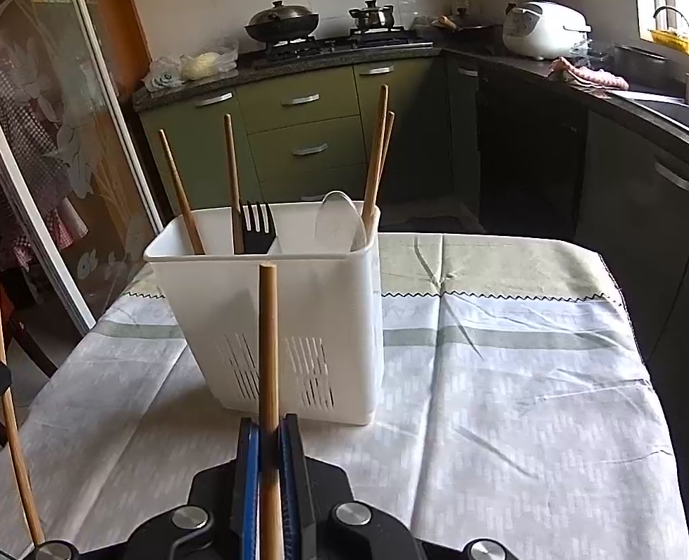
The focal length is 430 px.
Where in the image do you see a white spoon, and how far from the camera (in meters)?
[336, 219], 0.278 meters

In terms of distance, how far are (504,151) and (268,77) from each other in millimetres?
914

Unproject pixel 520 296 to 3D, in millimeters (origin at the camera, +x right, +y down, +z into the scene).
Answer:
(184, 13, 426)

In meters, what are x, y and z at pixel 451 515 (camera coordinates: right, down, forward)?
(0.078, 0.151, 0.252)

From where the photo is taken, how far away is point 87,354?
419 millimetres

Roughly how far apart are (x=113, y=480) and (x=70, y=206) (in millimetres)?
892

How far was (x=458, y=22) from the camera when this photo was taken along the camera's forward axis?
1.62 meters

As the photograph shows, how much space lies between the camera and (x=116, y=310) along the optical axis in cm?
47.6

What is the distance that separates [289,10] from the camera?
1.56m

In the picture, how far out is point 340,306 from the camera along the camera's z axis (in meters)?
0.25

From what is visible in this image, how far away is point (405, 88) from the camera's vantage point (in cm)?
166.3

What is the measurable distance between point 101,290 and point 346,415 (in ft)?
3.17

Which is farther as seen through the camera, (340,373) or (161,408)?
(161,408)

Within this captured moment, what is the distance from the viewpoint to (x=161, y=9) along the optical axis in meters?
1.70

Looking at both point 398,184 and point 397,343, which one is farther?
point 398,184

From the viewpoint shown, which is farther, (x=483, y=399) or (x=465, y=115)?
(x=465, y=115)

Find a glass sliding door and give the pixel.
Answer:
(5,110)

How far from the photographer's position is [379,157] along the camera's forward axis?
9.46 inches

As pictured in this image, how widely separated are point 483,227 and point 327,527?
5.912 feet
